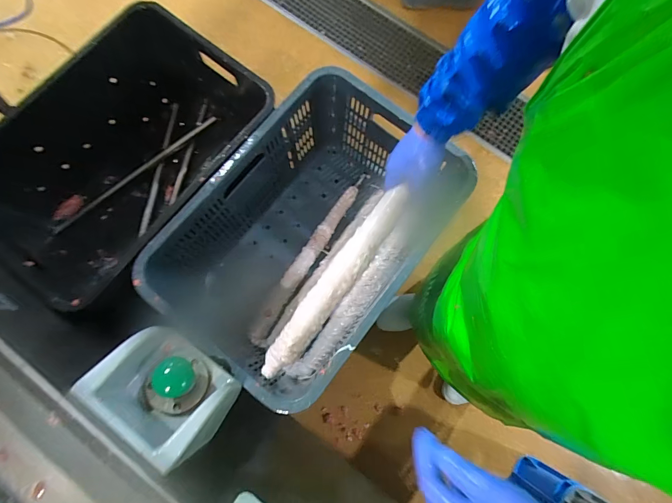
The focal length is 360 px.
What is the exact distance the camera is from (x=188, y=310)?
776mm

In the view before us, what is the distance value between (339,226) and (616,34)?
26.97 inches

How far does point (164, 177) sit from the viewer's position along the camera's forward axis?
856 millimetres

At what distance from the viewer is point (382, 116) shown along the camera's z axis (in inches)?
26.07

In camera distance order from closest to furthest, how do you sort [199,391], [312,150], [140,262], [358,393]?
[199,391] < [140,262] < [312,150] < [358,393]

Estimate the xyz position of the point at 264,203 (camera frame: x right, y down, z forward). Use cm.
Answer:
(-16.4, -11.0, 83.2)

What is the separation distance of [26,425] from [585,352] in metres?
0.557

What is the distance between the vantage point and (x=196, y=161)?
3.134ft

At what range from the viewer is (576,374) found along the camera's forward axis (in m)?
0.272

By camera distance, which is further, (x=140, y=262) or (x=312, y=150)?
(x=312, y=150)

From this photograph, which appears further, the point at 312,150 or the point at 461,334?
the point at 312,150

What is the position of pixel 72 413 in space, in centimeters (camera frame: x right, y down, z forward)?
(-28.9, 17.7, 39.6)

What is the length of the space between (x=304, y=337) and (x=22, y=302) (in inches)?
16.15

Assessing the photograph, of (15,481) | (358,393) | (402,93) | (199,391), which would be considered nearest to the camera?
(15,481)

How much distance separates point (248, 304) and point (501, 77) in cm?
65.0

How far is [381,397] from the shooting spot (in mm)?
1246

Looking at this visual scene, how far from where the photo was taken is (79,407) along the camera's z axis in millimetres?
405

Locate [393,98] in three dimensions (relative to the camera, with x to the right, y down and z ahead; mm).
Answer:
(238, -636, 1497)

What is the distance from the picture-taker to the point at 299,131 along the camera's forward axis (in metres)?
0.763

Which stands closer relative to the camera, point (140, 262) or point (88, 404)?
point (88, 404)

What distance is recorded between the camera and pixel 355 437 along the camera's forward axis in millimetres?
1207

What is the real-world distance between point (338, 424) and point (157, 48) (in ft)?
3.856

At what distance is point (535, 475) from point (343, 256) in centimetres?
104.7
